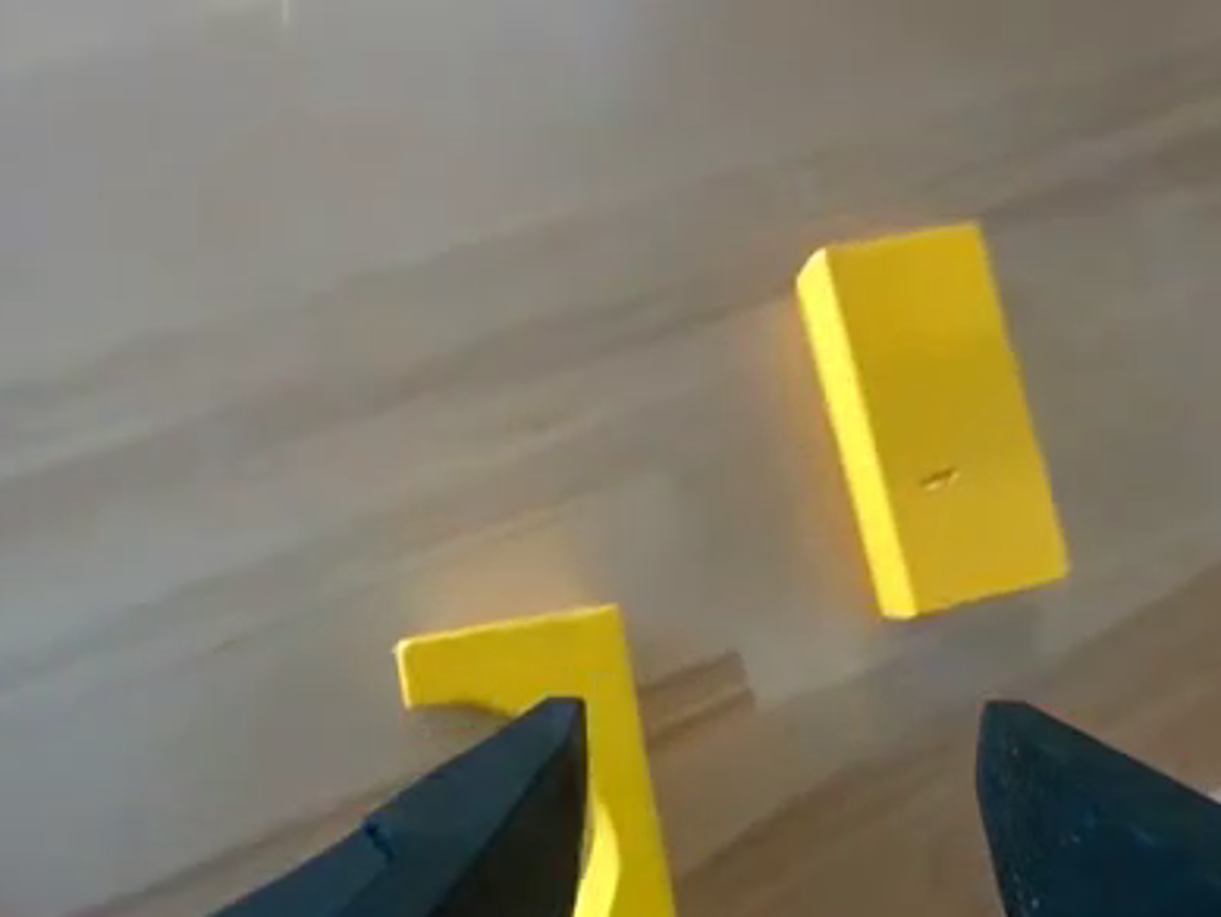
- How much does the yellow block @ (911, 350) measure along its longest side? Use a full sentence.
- End to end, the yellow block @ (911, 350) spans about 2.4 in.
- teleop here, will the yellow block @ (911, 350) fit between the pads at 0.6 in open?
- No.
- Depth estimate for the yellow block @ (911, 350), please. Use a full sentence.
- In this image, the depth of the yellow block @ (911, 350) is roughly 6.5 in.
